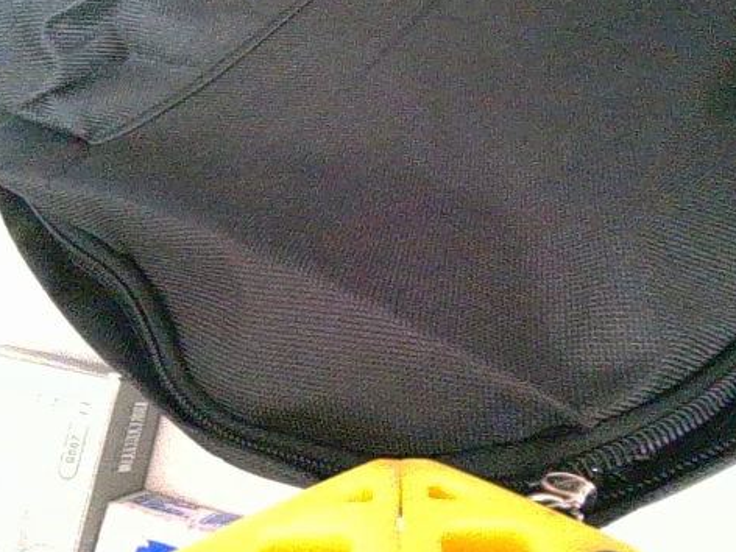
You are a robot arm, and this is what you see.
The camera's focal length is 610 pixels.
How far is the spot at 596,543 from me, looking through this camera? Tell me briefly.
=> The depth is 0.066 m.
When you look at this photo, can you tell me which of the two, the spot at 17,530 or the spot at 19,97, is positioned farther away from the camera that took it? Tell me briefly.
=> I think the spot at 17,530.
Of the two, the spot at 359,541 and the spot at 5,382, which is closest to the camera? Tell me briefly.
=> Pretty sure it's the spot at 359,541.
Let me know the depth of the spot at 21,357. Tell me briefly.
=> Its depth is about 0.273 m.
